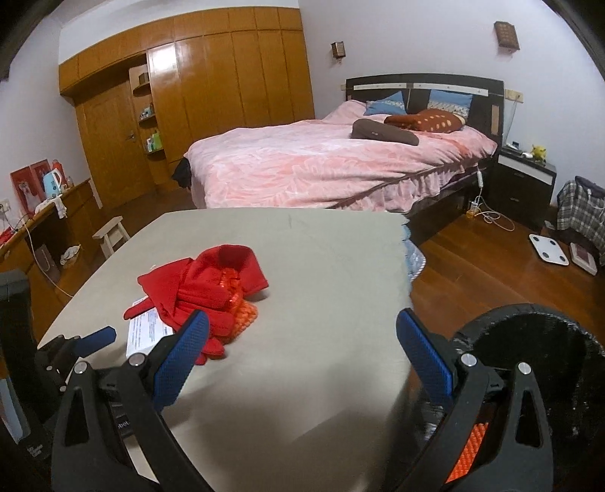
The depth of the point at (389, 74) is 1.8 metres.
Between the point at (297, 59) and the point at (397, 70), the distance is 1.7 metres.
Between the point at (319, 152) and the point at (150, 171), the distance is 2.9 metres.
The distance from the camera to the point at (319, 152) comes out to 0.8 metres.
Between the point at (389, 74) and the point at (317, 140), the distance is 1.8 metres.
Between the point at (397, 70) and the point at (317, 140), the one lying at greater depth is the point at (397, 70).
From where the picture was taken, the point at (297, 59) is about 2.6 metres away.
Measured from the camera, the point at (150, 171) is 2.6 metres away.
